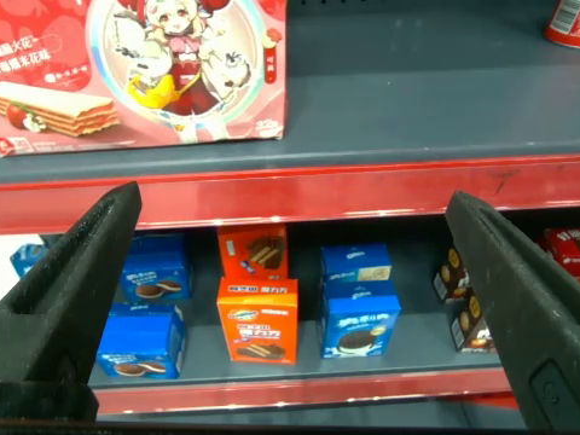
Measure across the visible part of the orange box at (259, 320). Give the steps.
Actual size ≈ 9.8 cm
Edges: (222, 319), (296, 322)
Apparent size = √((296 - 222)² + (322 - 319)²) = 74 px
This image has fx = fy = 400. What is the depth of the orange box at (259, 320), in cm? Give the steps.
Distance = focal length · actual size / apparent size = 400 · 9.8 / 74 = 53.0 cm
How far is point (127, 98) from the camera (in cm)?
27.7
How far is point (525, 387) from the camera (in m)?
0.090
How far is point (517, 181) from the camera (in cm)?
30.1
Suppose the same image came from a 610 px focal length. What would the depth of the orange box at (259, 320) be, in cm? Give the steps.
Distance = focal length · actual size / apparent size = 610 · 9.8 / 74 = 80.8 cm
